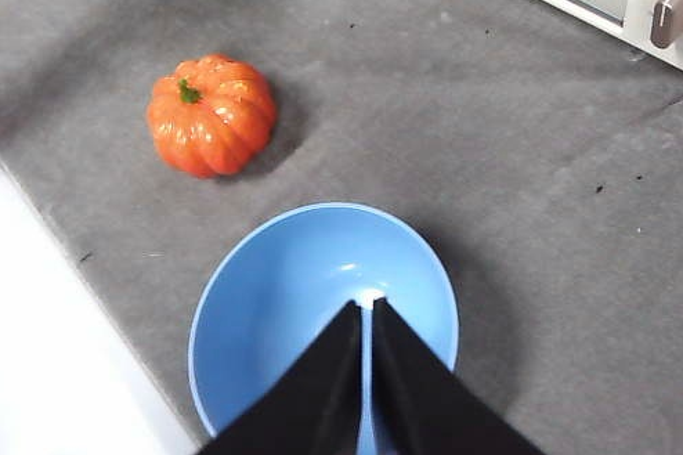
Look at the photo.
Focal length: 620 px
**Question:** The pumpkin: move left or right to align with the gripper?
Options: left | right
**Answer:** right

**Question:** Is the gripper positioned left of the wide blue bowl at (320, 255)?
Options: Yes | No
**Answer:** No

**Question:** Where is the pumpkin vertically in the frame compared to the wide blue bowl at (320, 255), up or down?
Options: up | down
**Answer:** up

